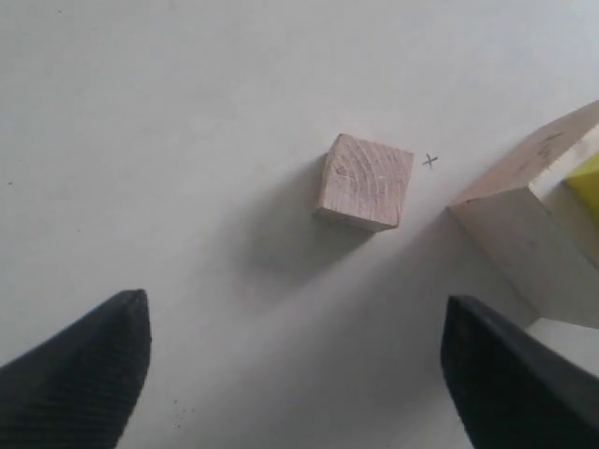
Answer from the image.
the small pencil cross at (429, 161) depth value = 268 mm
distance between the small wood cube at (365, 182) and the small pencil cross at (429, 161) = 67 mm
estimated depth of the small wood cube at (365, 182) = 220 mm
